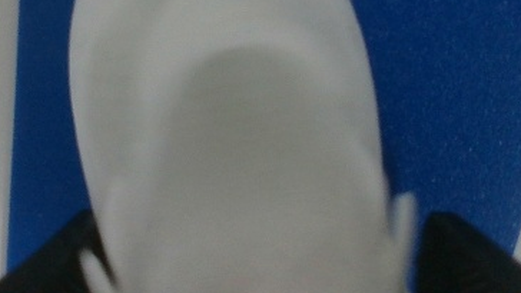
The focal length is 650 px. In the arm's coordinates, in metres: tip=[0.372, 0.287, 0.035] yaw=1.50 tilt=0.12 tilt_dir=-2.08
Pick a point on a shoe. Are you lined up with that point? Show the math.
Shoe: at (228, 120)
Spot straight below the gripper: (264, 254)
Gap right in the image ≈ -0.008 m
Gap up in the image ≈ 0.024 m
Image right, in the arm's axes = (cos(yaw), sin(yaw)) = (cos(1.50), sin(1.50)) = (0.071, 0.997)
Image up, in the arm's axes = (-sin(yaw), cos(yaw)) = (-0.997, 0.071)
Move = gap right × image right + gap up × image up = -0.008 × (0.071, 0.997) + 0.024 × (-0.997, 0.071) = (-0.024, -0.006) m
New position = tip + move = (0.372, 0.287) + (-0.024, -0.006) = (0.348, 0.281) m
Distance to move = √((-0.024)² + (-0.006)²) = 0.025 m
Lined up (within 0.02 m)? 0.025 ≥ 0.02, so no
